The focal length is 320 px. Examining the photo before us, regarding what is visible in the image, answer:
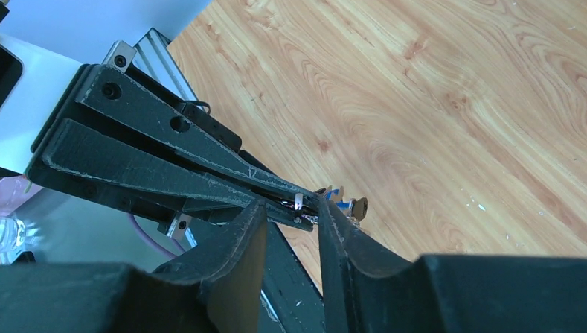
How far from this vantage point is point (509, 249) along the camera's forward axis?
0.33 meters

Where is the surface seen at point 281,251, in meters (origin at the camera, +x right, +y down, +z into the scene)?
(-0.016, 0.113, 0.424)

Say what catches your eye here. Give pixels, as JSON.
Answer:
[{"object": "ring", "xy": [298, 203]}, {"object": "blue tag", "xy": [340, 203]}]

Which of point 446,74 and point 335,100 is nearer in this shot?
point 446,74

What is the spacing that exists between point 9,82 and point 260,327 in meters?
0.38

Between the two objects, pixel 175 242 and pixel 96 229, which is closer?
pixel 175 242

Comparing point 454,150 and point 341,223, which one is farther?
point 454,150

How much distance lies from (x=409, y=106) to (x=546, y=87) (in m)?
0.14

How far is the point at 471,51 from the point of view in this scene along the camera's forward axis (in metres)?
0.38

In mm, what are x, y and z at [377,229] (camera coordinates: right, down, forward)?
(102, 76, 386)

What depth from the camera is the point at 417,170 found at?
1.251ft

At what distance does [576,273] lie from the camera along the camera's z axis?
0.108 ft

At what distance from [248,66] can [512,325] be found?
1.669 ft

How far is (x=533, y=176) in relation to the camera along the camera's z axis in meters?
0.34

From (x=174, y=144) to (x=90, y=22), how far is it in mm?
527

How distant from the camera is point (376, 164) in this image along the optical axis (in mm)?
401

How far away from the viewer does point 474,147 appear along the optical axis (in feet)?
1.19

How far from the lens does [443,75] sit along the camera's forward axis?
389mm
